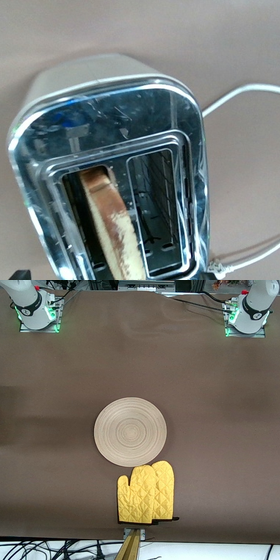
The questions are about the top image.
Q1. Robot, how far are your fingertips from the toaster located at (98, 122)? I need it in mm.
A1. 104

